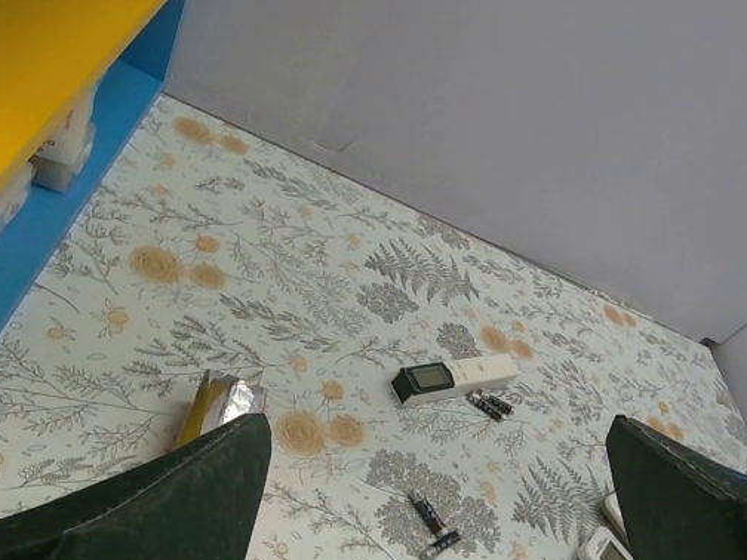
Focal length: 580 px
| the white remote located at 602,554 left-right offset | Right: 0.144 m. |
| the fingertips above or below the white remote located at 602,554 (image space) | Above. |
